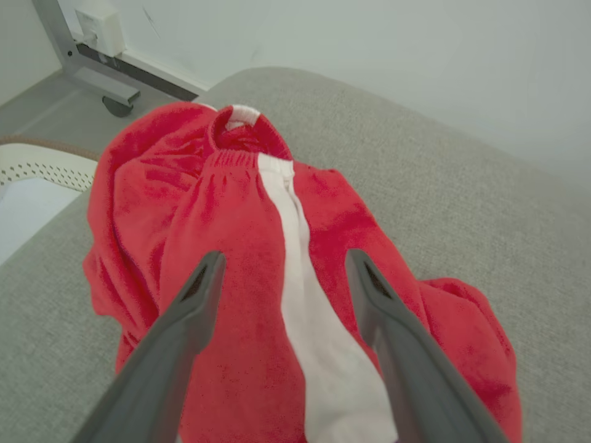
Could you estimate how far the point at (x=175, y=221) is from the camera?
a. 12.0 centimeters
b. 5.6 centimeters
a
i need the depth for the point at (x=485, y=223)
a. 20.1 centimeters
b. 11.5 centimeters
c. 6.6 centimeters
a
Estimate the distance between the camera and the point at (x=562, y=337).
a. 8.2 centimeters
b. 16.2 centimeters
b
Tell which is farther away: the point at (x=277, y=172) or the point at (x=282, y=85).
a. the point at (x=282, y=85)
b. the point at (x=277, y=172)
a
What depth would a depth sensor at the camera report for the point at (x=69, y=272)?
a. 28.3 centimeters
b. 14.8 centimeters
b
